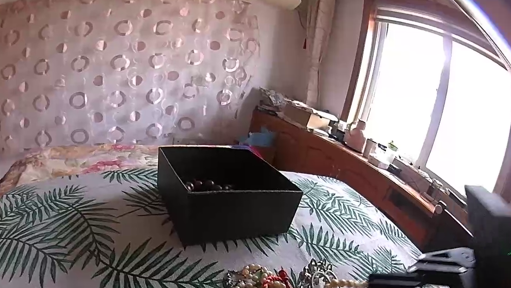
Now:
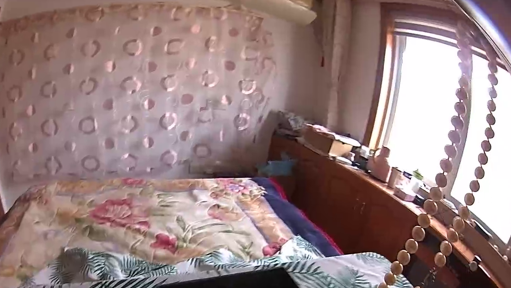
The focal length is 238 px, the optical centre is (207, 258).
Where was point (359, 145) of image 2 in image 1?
[337, 120]
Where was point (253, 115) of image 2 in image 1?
[235, 92]
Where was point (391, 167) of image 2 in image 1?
[367, 139]
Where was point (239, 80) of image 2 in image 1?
[223, 59]
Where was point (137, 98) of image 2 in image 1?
[126, 75]
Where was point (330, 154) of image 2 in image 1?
[308, 126]
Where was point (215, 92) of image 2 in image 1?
[199, 70]
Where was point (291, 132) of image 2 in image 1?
[272, 108]
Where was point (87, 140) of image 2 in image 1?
[77, 114]
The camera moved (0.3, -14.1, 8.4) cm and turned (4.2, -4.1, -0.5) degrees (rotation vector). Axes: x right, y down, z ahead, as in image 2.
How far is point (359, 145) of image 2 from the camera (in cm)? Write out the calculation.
Match in image 1: (337, 120)
Lens distortion: too large to triangulate
Depth ≈ 142.4 cm
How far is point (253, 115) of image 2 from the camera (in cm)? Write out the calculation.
Match in image 1: (235, 92)
Lens distortion: too large to triangulate
Depth ≈ 178.2 cm
